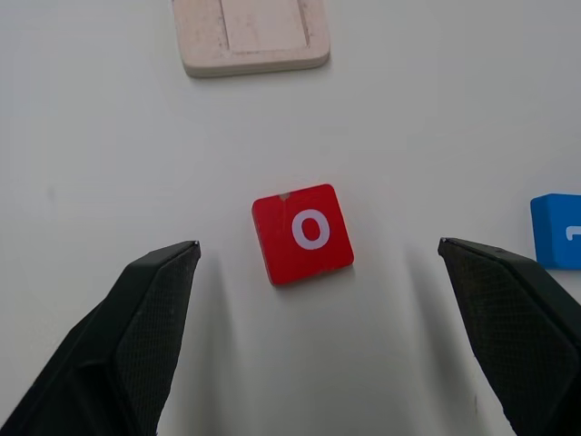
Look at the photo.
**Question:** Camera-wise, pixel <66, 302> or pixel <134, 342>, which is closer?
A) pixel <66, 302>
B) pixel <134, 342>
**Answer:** B

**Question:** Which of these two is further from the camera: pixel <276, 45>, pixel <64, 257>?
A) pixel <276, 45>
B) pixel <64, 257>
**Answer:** A

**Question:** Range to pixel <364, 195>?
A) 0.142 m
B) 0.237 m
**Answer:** A

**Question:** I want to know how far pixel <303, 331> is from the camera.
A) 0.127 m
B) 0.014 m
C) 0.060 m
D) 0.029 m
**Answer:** A

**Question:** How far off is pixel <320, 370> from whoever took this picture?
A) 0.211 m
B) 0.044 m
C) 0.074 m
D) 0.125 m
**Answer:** D

